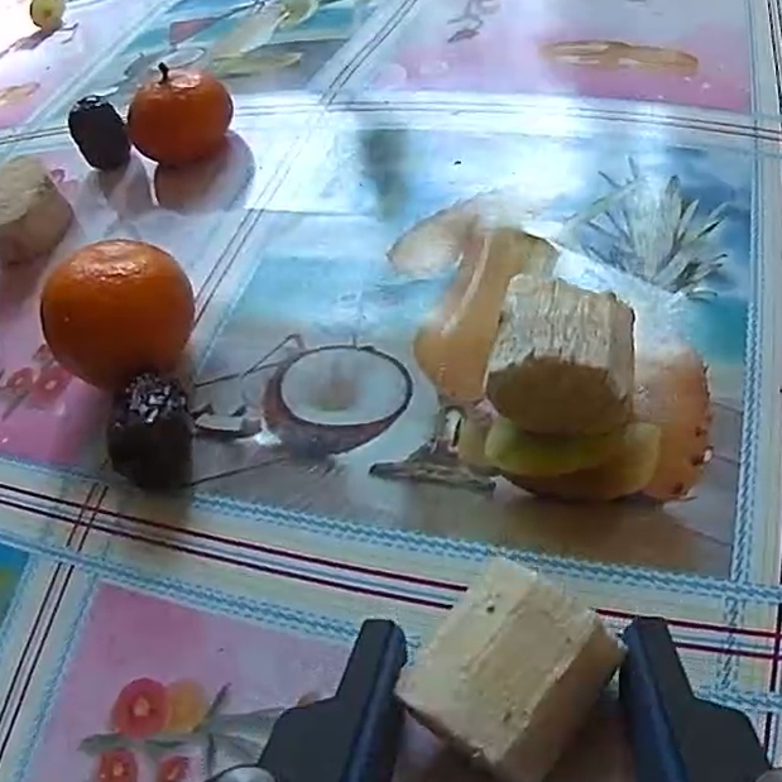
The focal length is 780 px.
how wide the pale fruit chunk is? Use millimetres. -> about 25 mm
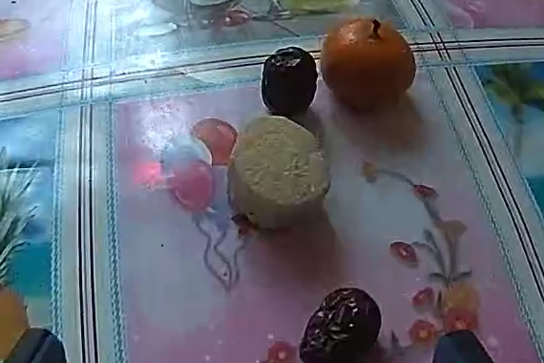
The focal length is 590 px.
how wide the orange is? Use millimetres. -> about 33 mm
